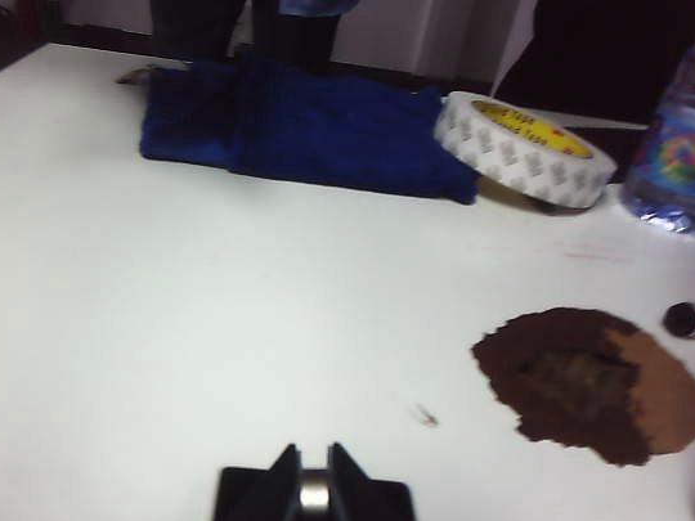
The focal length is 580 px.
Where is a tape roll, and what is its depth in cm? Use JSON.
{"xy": [525, 147], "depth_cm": 34.3}
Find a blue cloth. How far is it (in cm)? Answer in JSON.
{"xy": [296, 122], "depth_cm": 37.1}
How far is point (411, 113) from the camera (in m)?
0.419
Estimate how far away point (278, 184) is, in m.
0.349
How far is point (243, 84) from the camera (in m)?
0.415
